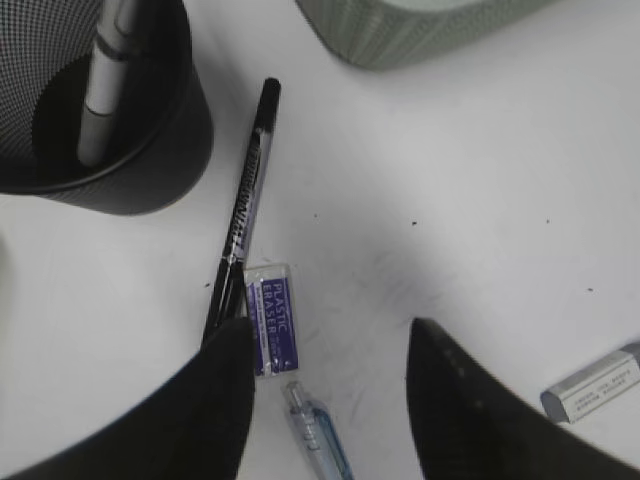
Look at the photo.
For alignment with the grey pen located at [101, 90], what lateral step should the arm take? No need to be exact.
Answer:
0.08 meters left, approximately.
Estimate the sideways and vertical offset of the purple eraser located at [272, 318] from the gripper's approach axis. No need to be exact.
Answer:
Go 0.03 meters left and 0.05 meters down.
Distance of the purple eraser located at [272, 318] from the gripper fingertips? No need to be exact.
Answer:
It measures 0.11 meters.
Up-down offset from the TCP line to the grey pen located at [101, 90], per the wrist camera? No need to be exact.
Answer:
Move 0.06 meters up.
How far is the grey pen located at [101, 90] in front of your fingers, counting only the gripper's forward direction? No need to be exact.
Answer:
Looks like 0.07 meters.
